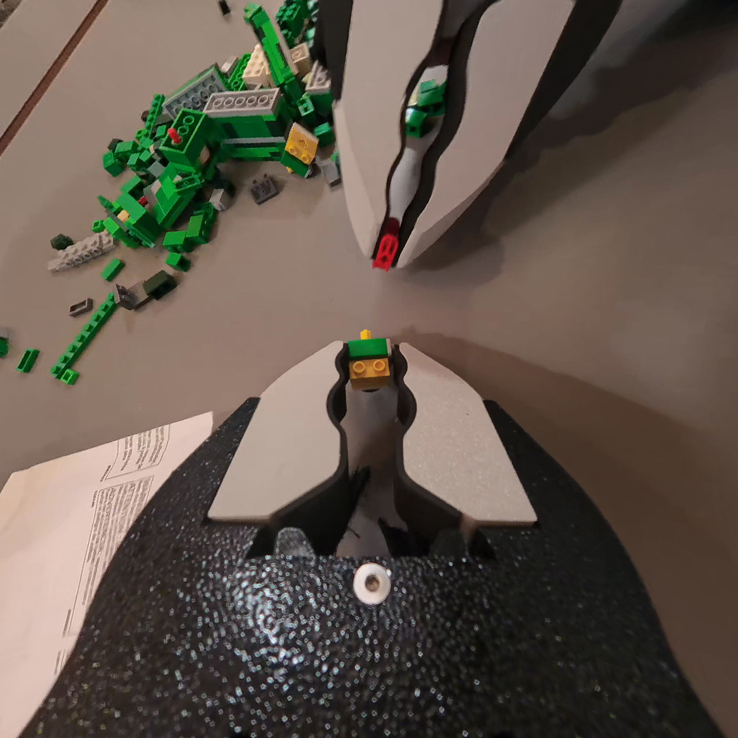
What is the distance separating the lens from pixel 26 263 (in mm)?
238

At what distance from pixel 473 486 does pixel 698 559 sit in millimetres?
105

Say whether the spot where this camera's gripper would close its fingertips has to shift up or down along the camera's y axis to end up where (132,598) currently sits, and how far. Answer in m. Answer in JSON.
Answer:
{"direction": "down", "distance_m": 0.047}

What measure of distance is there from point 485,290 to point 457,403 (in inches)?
3.20

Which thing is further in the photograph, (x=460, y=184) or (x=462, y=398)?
(x=460, y=184)

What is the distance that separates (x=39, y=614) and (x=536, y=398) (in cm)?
22.7

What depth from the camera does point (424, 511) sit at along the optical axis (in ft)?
0.23

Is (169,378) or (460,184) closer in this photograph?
(460,184)

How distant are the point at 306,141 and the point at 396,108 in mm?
100

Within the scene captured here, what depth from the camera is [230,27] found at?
269 millimetres

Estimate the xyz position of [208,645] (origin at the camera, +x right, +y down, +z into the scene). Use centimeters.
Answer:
(-2.2, 3.9, 4.3)

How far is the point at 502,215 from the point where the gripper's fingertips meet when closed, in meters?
0.10

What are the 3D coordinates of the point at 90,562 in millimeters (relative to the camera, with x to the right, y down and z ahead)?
(-116, 81, 129)

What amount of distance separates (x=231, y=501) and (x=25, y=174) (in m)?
0.40

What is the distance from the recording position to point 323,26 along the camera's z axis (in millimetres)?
95

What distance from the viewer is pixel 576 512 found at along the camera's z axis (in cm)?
6.5

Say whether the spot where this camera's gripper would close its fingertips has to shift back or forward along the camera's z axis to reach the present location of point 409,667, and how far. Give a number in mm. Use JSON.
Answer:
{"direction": "back", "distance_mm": 103}

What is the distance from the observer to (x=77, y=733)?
0.120 ft

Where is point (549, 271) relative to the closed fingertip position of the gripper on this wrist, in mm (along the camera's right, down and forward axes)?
(86, -38, 3)

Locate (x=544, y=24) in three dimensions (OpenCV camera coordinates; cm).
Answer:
(5.4, -10.6, 9.5)

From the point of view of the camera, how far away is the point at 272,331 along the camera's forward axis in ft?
0.56

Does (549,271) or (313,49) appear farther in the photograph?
(313,49)

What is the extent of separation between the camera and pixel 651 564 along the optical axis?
10.9 cm

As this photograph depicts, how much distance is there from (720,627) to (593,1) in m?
0.20

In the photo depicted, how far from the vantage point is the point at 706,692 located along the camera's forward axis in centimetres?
9.7

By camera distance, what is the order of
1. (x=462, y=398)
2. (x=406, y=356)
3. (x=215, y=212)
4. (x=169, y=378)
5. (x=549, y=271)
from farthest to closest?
1. (x=215, y=212)
2. (x=169, y=378)
3. (x=549, y=271)
4. (x=406, y=356)
5. (x=462, y=398)

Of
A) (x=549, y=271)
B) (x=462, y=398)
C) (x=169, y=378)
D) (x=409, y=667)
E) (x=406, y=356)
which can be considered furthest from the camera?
(x=169, y=378)
